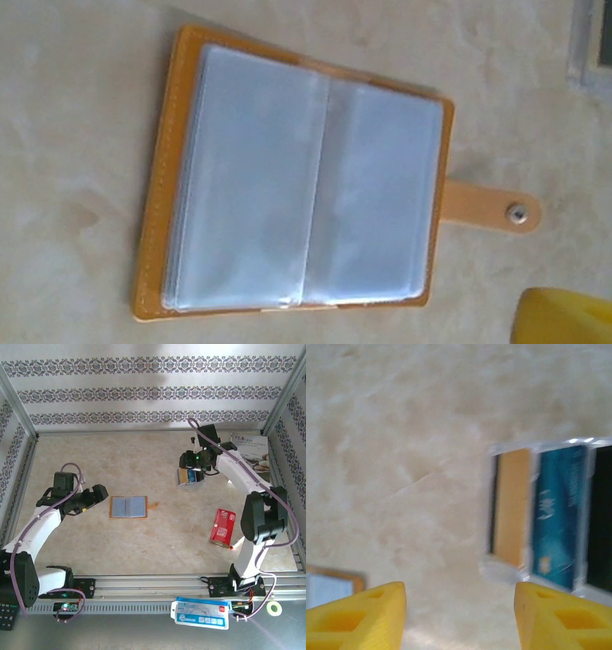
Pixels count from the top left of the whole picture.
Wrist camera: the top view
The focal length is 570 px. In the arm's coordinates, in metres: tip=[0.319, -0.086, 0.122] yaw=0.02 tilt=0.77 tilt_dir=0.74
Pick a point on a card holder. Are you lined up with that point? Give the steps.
Card holder: at (300, 190)
Spot straight below the gripper: (51, 219)
Gap right in the image: about 0.097 m
Gap up in the image: about 0.005 m
Image right, in the arm's axes = (cos(yaw), sin(yaw)) = (cos(0.02), sin(0.02)) = (1.000, 0.020)
Image up, in the arm's axes = (-sin(yaw), cos(yaw)) = (-0.020, 1.000)
Move = gap right * image right + gap up * image up = 0.097 * (1.000, 0.020) + 0.005 * (-0.020, 1.000) = (0.097, 0.007) m
Target = tip + move = (0.319, -0.086) + (0.097, 0.007) = (0.416, -0.079) m
Distance to move = sqrt(0.097^2 + 0.007^2) = 0.097 m
Lined up (within 0.02 m)? 0.097 >= 0.02, so no
